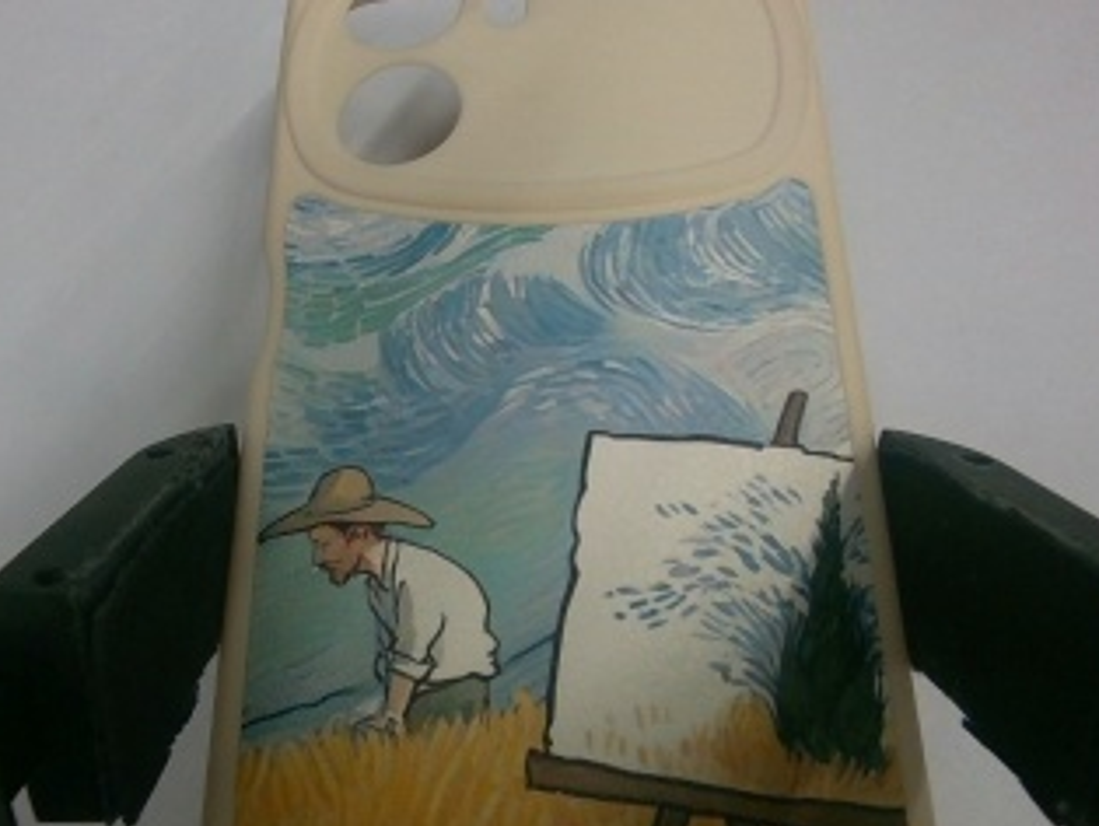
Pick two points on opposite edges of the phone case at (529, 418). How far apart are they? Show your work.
Physical size ≈ 7.1 cm
Edge pixels: (250, 418), (866, 418)
Size in the image = 866 − 250 = 616 px
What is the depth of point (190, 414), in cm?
13.8
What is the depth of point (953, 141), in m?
0.16
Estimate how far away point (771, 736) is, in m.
0.08
